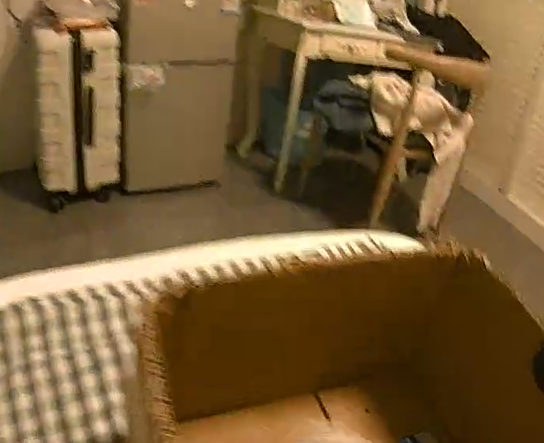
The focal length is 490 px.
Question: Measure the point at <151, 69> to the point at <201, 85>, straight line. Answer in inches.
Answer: 7.8 in

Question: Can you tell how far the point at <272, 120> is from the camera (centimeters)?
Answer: 196.4 cm

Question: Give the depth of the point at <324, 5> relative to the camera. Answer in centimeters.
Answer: 175.8 cm

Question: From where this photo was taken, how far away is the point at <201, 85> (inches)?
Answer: 63.3 in

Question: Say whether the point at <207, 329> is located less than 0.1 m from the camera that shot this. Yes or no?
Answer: no

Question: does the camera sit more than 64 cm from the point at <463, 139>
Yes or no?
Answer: yes

